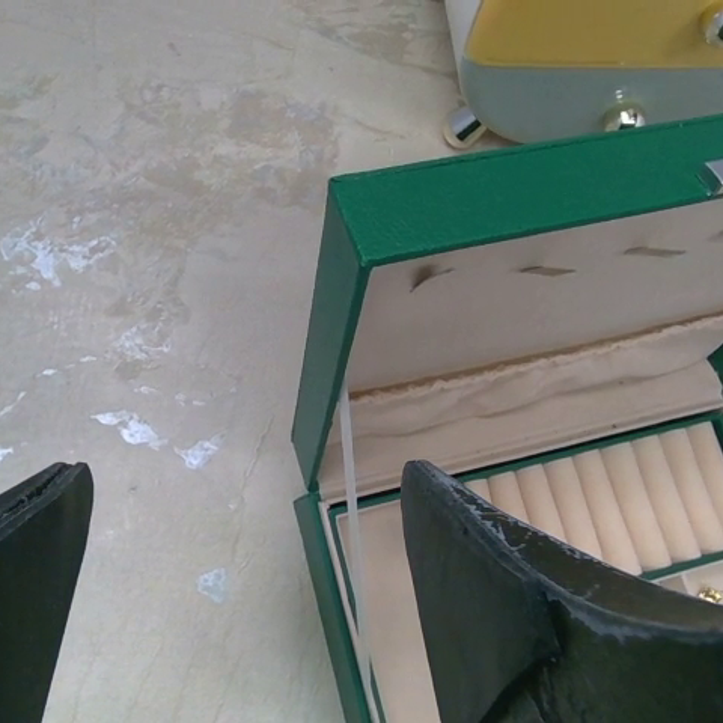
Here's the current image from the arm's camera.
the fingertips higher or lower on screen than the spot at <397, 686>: higher
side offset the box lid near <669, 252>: right by 15 centimeters
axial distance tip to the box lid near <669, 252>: 10 centimeters
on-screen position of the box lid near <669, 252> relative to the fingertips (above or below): above
